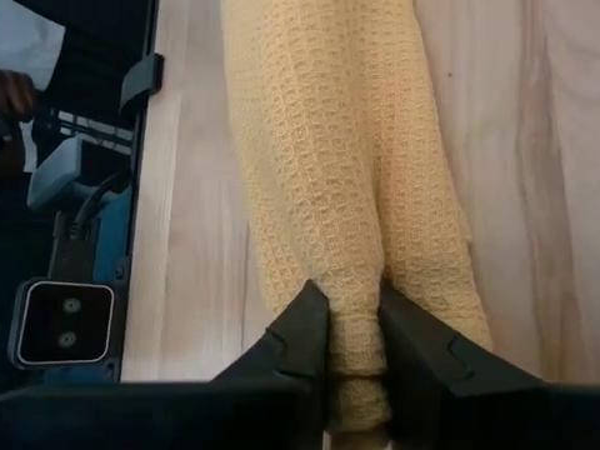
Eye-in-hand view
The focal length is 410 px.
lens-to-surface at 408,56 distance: 11.8 cm
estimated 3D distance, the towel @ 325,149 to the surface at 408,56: 4.3 cm
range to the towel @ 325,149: 10.1 cm
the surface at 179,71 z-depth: 21.1 cm
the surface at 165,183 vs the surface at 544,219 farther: the surface at 165,183
